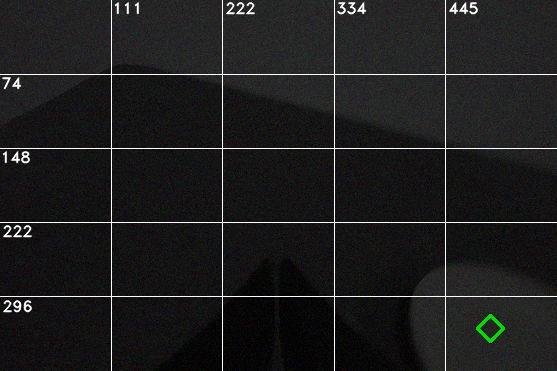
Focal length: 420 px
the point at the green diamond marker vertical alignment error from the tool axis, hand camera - 16.9 cm down
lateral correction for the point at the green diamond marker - right
